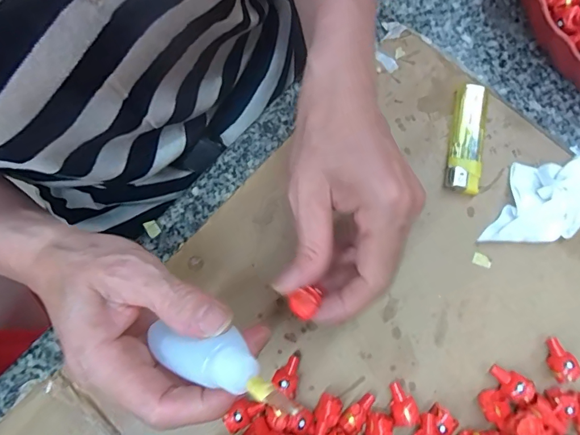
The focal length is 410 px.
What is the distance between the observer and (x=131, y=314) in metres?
0.204

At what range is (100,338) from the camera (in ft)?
0.622

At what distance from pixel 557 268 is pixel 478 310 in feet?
0.205

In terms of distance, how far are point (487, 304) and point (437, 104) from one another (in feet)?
0.480

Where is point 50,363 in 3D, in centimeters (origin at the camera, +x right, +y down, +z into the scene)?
(-15.4, 9.5, 28.0)

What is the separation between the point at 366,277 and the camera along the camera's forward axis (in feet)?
0.613

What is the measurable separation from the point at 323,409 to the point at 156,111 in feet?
0.711

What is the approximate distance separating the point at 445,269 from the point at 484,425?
100mm

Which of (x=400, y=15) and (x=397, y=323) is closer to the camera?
(x=397, y=323)

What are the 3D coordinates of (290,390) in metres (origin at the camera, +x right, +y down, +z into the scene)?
(0.001, 0.105, 0.248)

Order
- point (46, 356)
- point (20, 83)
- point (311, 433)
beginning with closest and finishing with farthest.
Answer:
point (20, 83)
point (311, 433)
point (46, 356)

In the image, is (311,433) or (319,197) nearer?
(319,197)

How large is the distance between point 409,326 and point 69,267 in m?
0.198

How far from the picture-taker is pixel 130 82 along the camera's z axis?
0.802 feet

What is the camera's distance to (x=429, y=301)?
0.869 feet

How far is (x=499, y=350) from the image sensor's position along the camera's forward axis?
25.5 centimetres

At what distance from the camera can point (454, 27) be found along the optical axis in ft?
1.028

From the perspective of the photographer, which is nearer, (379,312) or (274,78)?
(379,312)

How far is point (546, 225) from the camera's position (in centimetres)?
25.7

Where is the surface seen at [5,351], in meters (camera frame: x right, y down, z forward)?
(-0.452, 0.214, 0.696)

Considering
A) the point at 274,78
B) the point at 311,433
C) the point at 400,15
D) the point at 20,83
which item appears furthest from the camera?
the point at 274,78

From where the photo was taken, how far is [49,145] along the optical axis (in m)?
0.240

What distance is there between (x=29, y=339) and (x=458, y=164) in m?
0.769
